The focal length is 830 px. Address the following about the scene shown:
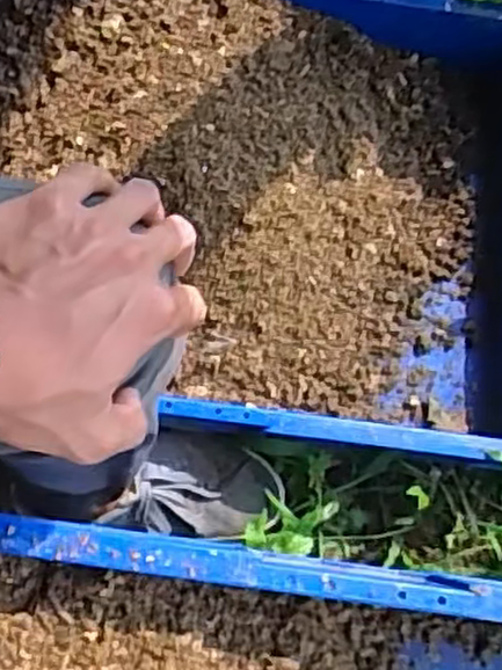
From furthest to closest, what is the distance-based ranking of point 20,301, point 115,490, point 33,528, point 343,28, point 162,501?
1. point 343,28
2. point 162,501
3. point 115,490
4. point 33,528
5. point 20,301

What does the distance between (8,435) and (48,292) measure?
0.058 m

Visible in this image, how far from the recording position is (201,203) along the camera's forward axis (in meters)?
0.729

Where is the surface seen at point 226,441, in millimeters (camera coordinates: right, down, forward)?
(-25, 102, 826)

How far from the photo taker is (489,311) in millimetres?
949

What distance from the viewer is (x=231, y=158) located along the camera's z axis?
73.7 cm

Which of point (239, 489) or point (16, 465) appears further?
point (239, 489)

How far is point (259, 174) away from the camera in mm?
748

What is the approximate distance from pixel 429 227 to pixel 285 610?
45.8 cm

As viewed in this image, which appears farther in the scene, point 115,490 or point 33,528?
point 115,490

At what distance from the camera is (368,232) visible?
0.846 m

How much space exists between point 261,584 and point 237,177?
1.182 ft

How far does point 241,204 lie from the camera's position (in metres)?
0.735

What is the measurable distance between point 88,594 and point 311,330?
363 mm

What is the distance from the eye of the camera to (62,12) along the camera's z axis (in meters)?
0.828

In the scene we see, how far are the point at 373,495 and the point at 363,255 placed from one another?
9.25 inches

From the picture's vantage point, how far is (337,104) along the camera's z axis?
0.837 metres

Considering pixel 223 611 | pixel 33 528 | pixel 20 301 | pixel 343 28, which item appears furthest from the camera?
pixel 343 28

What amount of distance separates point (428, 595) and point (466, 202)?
1.647ft

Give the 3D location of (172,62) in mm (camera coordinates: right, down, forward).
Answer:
(-77, -270, 789)

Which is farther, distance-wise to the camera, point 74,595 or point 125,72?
point 125,72

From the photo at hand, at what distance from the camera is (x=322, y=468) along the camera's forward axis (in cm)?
83.3

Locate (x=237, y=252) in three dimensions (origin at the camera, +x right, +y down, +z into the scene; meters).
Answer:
(-0.013, -0.076, 0.755)
